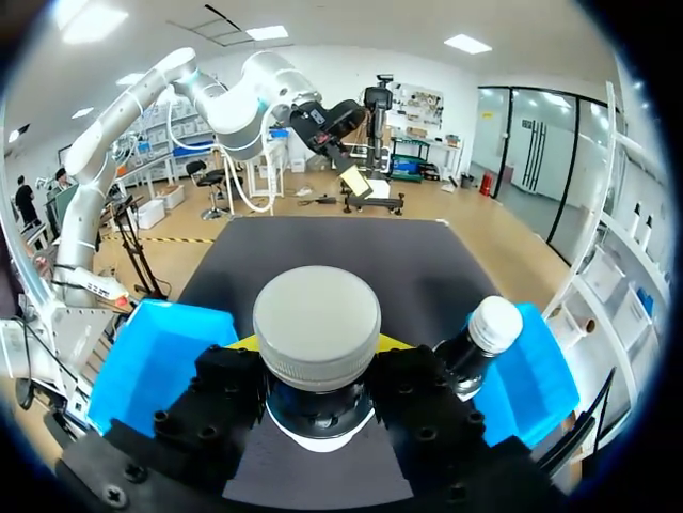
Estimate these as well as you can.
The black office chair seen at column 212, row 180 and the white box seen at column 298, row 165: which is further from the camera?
white box
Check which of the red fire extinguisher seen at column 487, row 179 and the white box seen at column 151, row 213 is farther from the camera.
red fire extinguisher
